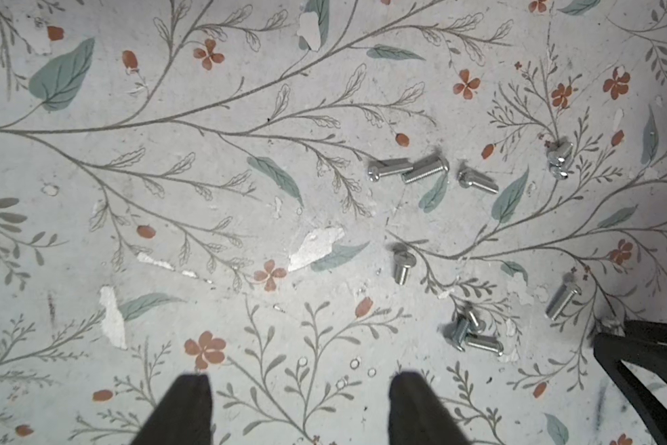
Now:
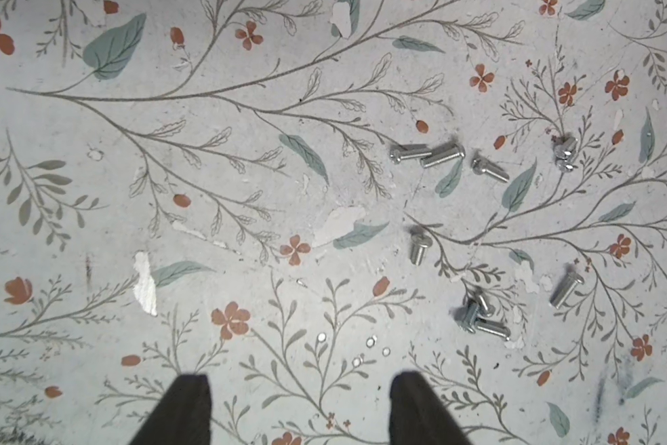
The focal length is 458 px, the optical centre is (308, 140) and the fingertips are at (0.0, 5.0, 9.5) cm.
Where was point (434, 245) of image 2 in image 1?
[419, 262]
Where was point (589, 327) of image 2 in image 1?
[588, 336]
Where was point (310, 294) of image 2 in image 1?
[288, 319]
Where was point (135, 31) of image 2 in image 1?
[83, 57]
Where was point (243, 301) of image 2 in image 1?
[218, 330]
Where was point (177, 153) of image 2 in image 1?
[138, 183]
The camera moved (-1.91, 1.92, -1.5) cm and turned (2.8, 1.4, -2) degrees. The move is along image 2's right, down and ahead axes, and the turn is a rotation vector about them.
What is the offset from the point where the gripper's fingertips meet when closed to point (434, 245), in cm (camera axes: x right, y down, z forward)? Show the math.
In image 1: (419, 262)
Lens distortion: small
Without the rotation = (419, 262) rotated by (-2.8, -1.4, 2) degrees = (404, 289)
Parallax in y = 289 - 245 = 44 px
Pixels from centre = 289 - 140 = 149 px
Depth = (focal length · move down - pixels from centre · move ahead) / parallax = (458 · 1.92 - 149 · (-1.5)) / 44 = (879.36 - (-223.5)) / 44 = 1102.86 / 44 = 25.1 cm
Right of the camera ≈ 6.9 cm
Down from the camera ≈ 5.4 cm
From the fingertips = (right, down, depth) - fingertips = (6.9, 5.4, 25.1) - (0.0, 5.0, 9.5) = (6.9, 0.4, 15.6) cm
Would the fingertips close on that exact spot? no
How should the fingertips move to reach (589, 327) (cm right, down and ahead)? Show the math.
In image 1: (588, 336)
Lens distortion: small
Without the rotation = (588, 336) rotated by (-2.8, -1.4, 2) degrees = (572, 370)
Parallax in y = 370 - 327 = 43 px
Pixels from centre = 370 - 140 = 230 px
Depth = (focal length · move down - pixels from centre · move ahead) / parallax = (458 · 1.92 - 230 · (-1.5)) / 43 = (879.36 - (-345)) / 43 = 1224.36 / 43 = 28.5 cm
Right of the camera ≈ 17.6 cm
Down from the camera ≈ 11.0 cm
From the fingertips = (right, down, depth) - fingertips = (17.6, 11.0, 28.5) - (0.0, 5.0, 9.5) = (17.6, 6.0, 19.0) cm
Would the fingertips close on that exact spot? no
